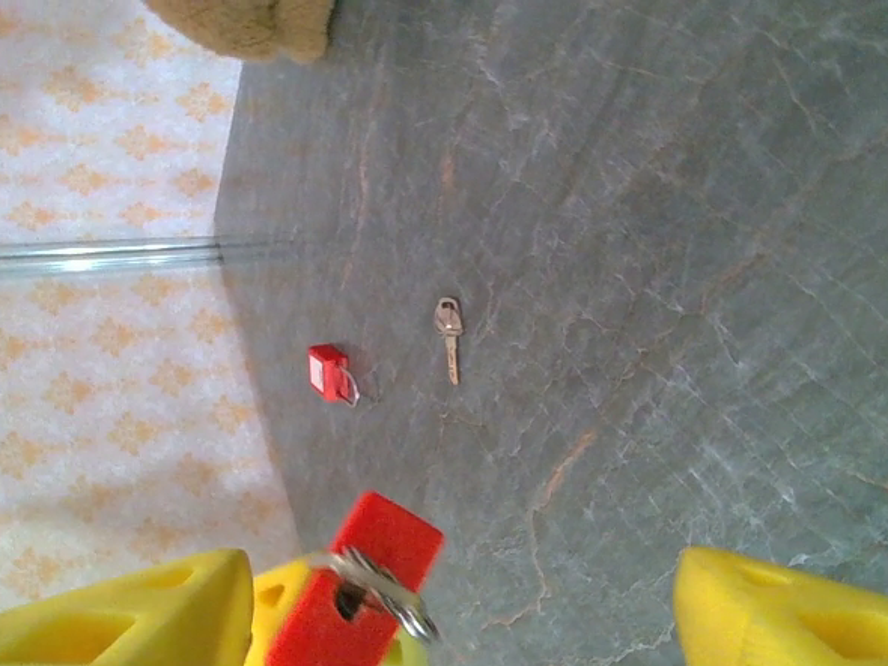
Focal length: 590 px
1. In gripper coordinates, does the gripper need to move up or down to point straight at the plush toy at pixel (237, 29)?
Up
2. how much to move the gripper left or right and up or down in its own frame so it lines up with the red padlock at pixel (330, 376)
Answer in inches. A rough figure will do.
Left: 4 in and down: 6 in
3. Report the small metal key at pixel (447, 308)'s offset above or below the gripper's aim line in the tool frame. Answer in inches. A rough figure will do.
Down: 2 in
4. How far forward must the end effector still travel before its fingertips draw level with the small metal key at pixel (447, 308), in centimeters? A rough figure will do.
26 cm
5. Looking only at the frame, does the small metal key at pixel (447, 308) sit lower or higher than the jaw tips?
Higher
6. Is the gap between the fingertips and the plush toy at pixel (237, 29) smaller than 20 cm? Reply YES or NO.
NO
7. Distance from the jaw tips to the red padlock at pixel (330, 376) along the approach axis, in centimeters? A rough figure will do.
37 cm
